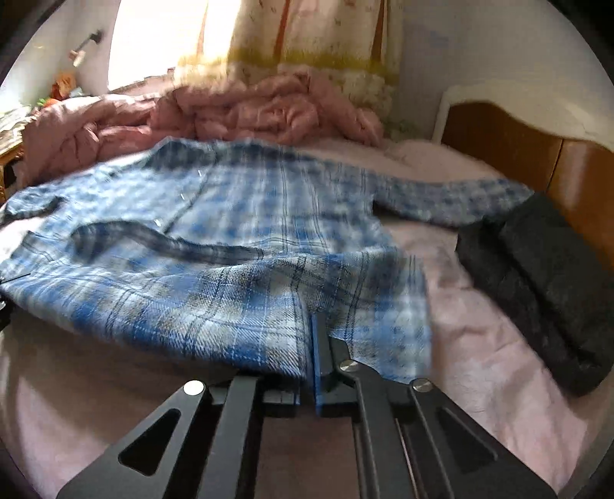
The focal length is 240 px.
the spot at pixel (x=182, y=117) distance from viewpoint: 63.1 centimetres
the spot at pixel (x=283, y=347) or the spot at pixel (x=389, y=268) farther away: the spot at pixel (x=389, y=268)
distance between the spot at pixel (x=344, y=266) and the spot at pixel (x=481, y=104): 126.7 centimetres
